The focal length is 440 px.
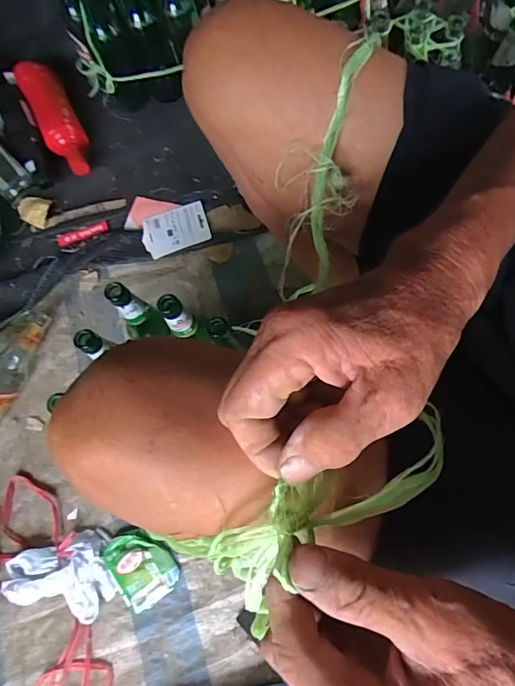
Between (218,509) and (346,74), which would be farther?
(346,74)

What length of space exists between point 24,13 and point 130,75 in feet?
1.089

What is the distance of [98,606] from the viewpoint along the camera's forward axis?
724 mm

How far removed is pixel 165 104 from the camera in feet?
3.584

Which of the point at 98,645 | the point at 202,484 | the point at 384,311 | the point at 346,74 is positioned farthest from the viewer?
the point at 98,645

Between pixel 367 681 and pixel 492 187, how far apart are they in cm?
24.2

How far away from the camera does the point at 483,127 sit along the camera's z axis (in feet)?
1.221

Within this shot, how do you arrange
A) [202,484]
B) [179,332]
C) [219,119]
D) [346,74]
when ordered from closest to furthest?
1. [202,484]
2. [346,74]
3. [219,119]
4. [179,332]

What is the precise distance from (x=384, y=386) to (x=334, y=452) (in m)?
0.036

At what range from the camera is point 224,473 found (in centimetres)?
23.9

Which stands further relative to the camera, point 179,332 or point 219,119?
point 179,332

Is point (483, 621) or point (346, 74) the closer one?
point (483, 621)

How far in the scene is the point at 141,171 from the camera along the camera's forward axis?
3.447ft

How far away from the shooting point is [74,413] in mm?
260

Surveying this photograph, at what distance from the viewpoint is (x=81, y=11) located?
99.5cm

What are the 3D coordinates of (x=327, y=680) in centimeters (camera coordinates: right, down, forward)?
(2.8, 13.2, 16.1)

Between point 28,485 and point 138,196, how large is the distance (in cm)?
61.5

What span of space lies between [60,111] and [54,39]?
24.9 cm

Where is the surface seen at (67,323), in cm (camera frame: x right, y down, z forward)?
(-36.5, -3.2, 94.1)

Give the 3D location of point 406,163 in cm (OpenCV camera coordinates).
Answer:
(13.0, -15.2, 37.5)

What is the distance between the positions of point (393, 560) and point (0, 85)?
1389 millimetres

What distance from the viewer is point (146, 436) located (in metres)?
0.242

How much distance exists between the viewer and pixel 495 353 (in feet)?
0.986
